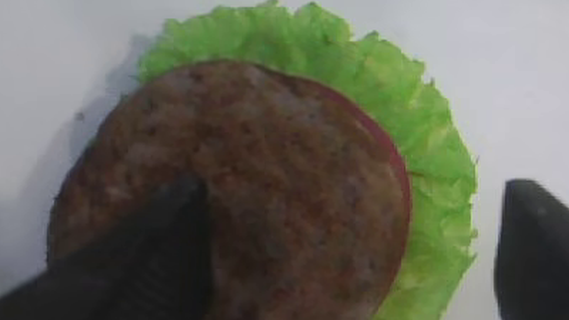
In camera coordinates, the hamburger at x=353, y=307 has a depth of 18.6 centimeters.
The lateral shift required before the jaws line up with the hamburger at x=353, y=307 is 0.1 centimeters left.
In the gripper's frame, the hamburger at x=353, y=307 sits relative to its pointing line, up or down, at 5.5 centimeters down.
